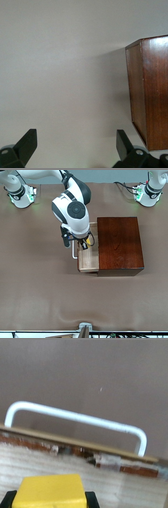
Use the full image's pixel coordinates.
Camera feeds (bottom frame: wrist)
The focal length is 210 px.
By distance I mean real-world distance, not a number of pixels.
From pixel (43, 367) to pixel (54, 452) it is 21 cm.
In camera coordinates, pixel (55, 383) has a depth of 37 cm.
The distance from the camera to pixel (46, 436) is 23 cm.
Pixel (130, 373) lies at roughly 39 cm from the camera.
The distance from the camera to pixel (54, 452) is 20 cm.
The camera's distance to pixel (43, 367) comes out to 36 cm.
